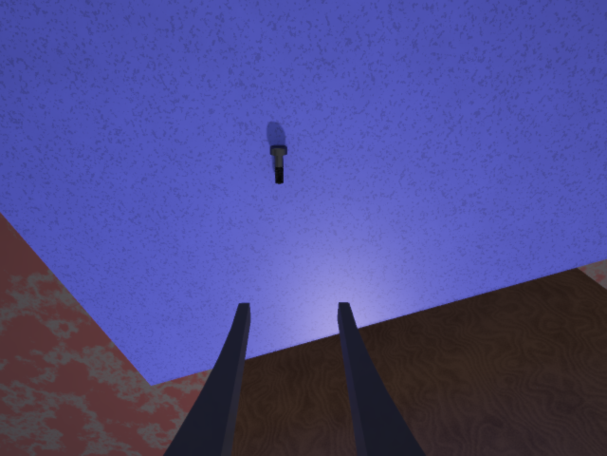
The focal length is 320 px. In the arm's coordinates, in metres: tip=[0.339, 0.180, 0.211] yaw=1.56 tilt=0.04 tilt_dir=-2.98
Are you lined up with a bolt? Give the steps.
Bolt: pixel (279, 161)
Going straight down, the gripper lands at: (296, 150)
Error right in the image ≈ -0.021 m
Error up in the image ≈ -0.009 m
Image right, in the arm's axes = (cos(yaw), sin(yaw)) = (cos(1.56), sin(1.56)) = (0.011, 1.000)
Image up, in the arm's axes = (-sin(yaw), cos(yaw)) = (-1.000, 0.011)
Move = error right * image right + error up * image up = -0.021 * (0.011, 1.000) + (-0.009) * (-1.000, 0.011) = (0.009, -0.021) m
Target = tip + move = (0.339, 0.180) + (0.009, -0.021) = (0.348, 0.159) m
Length of the move = sqrt(0.009^2 + (-0.021)^2) = 0.023 m
Lined up (within 0.02 m)? 0.023 >= 0.02, so no
